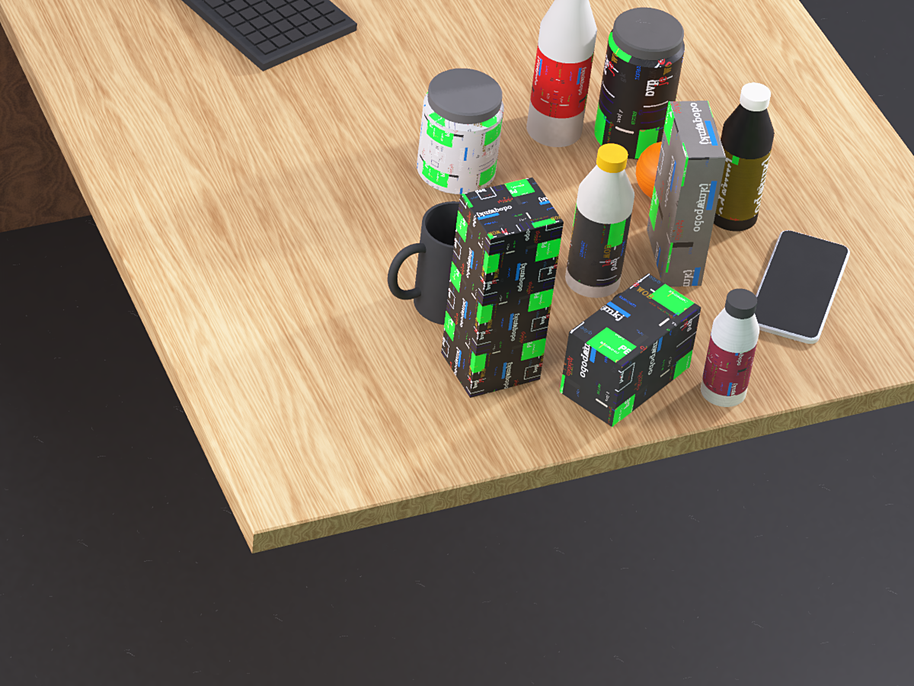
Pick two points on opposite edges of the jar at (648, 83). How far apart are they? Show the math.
True span ≈ 7.9 cm
Opposite edges: (603, 76), (677, 89)
Span in pixels = √((677 - 603)² + (89 - 76)²) = 75 px
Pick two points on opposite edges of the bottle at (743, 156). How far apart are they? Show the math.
True span ≈ 4.7 cm
Opposite edges: (724, 153), (769, 161)
Span in pixels = √((769 - 724)² + (161 - 153)²) = 46 px
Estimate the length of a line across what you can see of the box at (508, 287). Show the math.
True span ≈ 10.2 cm
Opposite edges: (449, 281), (552, 293)
Span in pixels = √((552 - 449)² + (293 - 281)²) = 104 px
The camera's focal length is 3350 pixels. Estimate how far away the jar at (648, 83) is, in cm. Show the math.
Depth = focal length × true span / span in pixels = 3350 × 7.9 / 75 = 352.9 cm
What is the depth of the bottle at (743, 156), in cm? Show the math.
Depth = focal length × true span / span in pixels = 3350 × 4.7 / 46 = 342.3 cm
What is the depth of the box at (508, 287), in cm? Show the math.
Depth = focal length × true span / span in pixels = 3350 × 10.2 / 104 = 328.6 cm
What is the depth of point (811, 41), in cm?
375.9
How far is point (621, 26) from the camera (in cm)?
350.1
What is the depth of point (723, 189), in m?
3.480
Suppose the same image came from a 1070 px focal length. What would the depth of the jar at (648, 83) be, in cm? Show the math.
Depth = focal length × true span / span in pixels = 1070 × 7.9 / 75 = 112.7 cm
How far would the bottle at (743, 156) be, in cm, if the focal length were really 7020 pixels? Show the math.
Depth = focal length × true span / span in pixels = 7020 × 4.7 / 46 = 717.3 cm
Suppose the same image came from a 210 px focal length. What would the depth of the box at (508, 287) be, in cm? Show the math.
Depth = focal length × true span / span in pixels = 210 × 10.2 / 104 = 20.6 cm
